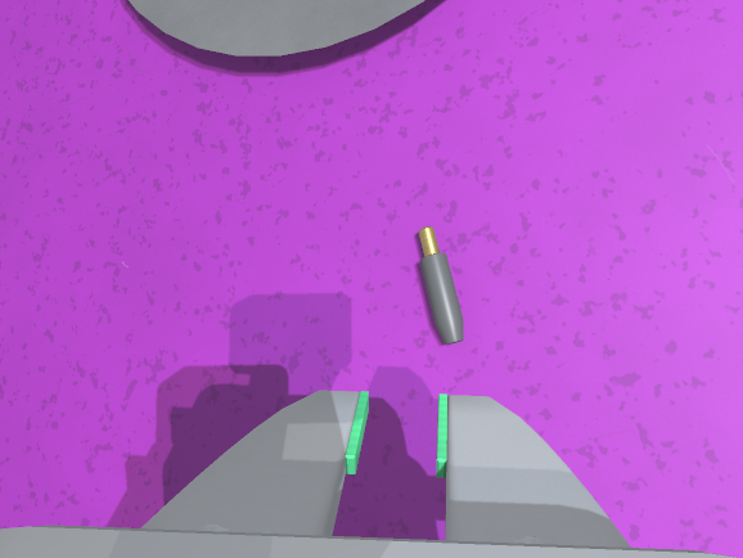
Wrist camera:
Input: Vertically, in the tool's frame, how far is it from the tool tip's line to the spot at column 161, row 25?
Output: Up by 6.4 cm
Input: Which lies nearer to the arm's fingertips, the spot at column 52, row 174 or the plug?
Output: The plug
Input: Tell me the sideways offset of the spot at column 161, row 25 relative to the end effector.
Output: Left by 11.3 cm
Input: For this image, determine the depth of the spot at column 161, row 25.
Output: 24.8 cm
